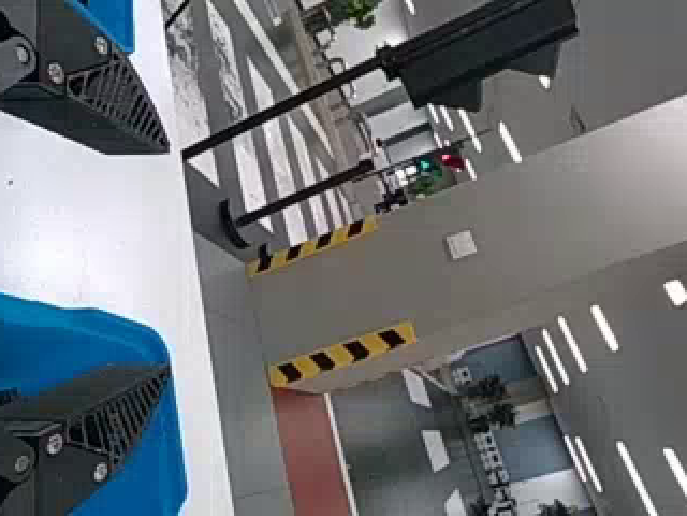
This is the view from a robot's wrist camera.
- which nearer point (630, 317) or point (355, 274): point (355, 274)
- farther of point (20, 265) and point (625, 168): point (625, 168)
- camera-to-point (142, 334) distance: 1.1 ft
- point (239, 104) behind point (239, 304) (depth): 4.4 ft
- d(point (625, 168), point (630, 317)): 11.0 ft
